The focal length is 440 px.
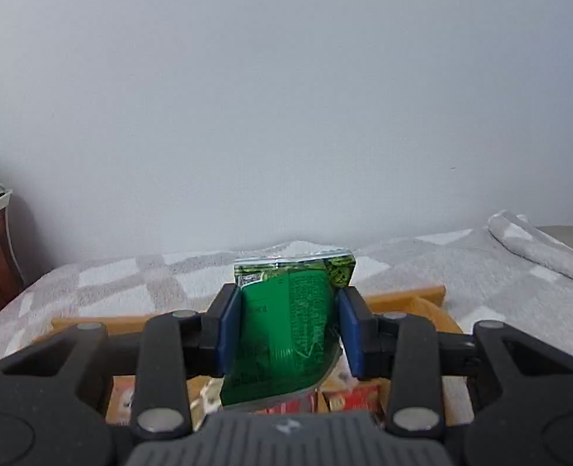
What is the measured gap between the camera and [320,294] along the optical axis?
0.143m

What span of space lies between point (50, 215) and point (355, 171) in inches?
19.76

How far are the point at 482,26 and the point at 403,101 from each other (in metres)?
0.146

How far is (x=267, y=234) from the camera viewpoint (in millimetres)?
629

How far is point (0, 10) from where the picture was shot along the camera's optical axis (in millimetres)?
527

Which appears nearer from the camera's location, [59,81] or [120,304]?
[120,304]

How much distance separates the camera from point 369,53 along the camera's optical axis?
50.8cm

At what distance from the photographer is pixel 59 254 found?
2.282 feet

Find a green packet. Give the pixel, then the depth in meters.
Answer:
[290, 331], 0.132 meters

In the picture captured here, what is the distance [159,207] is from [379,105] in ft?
1.131

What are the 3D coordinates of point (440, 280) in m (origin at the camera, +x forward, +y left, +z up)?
(0.434, -0.159, -0.051)

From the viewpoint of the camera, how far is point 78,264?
25.77 inches

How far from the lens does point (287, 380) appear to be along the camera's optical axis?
0.129m

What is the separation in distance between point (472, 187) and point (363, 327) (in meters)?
0.520

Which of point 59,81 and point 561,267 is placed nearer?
point 561,267

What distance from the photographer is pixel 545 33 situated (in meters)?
0.457

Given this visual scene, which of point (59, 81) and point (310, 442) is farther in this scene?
point (59, 81)

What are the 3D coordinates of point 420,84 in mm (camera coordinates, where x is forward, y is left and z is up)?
(516, -171, 186)
